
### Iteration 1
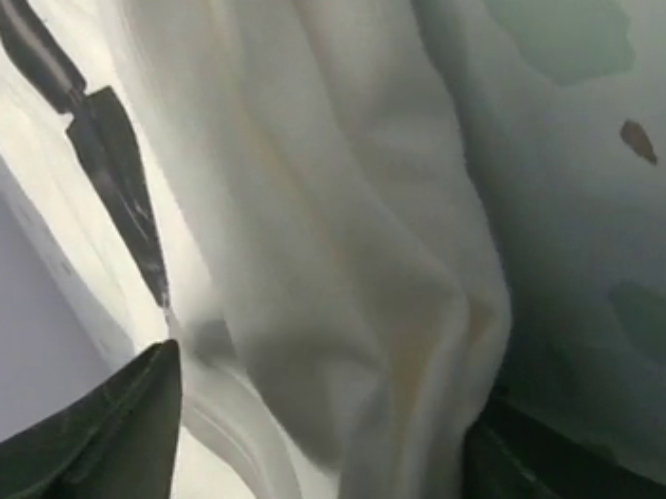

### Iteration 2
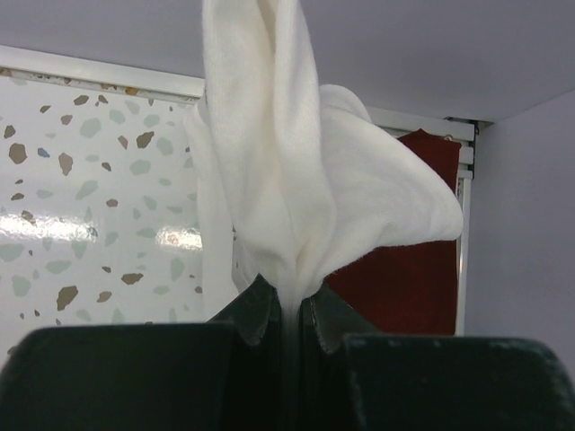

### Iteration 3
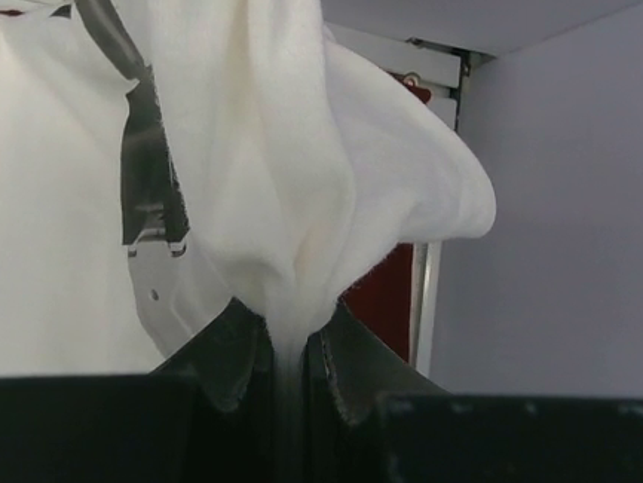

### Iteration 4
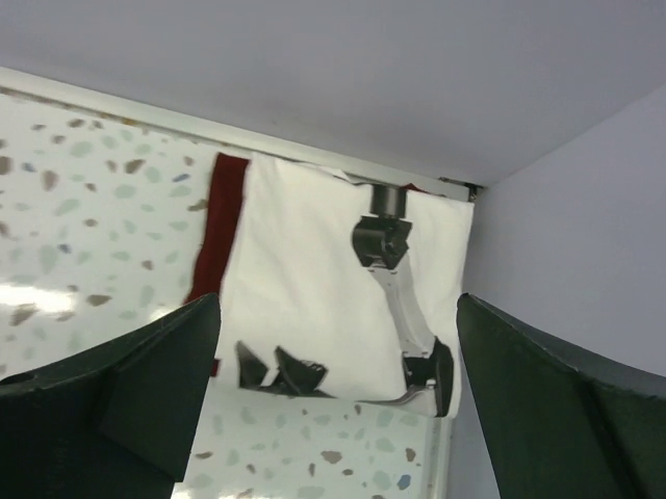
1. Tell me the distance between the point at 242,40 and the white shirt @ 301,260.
about 188 mm
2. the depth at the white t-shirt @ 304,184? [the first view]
about 98 mm
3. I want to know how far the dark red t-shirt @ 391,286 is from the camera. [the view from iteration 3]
about 333 mm
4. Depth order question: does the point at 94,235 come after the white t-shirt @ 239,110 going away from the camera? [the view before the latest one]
yes
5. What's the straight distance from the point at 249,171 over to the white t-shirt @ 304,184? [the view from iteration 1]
about 7 mm
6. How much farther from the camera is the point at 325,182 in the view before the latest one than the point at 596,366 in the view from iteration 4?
26 mm
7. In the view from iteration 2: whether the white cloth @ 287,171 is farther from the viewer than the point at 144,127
no
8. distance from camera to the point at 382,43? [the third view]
about 359 mm
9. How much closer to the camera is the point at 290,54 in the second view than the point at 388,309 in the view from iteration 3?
226 mm
